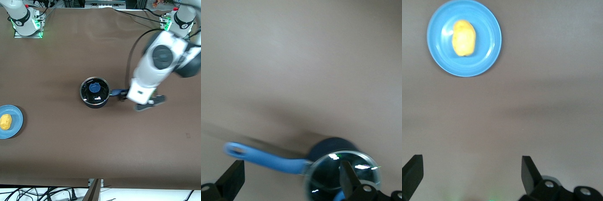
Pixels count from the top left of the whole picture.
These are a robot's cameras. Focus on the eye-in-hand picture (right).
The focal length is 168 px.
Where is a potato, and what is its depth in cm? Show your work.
Pixel: (463, 37)
Opposite edges: (462, 55), (465, 20)
Size in the image = sqrt((465 - 462)^2 + (55 - 20)^2) = 35 px
Actual size: about 9.0 cm
Depth = focal length * actual size / size in the image = 168 * 9.0 / 35 = 43.2 cm
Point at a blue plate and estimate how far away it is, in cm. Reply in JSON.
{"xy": [487, 49], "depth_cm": 47.3}
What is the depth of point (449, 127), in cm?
54.1
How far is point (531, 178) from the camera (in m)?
0.116
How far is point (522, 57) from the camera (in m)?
0.490
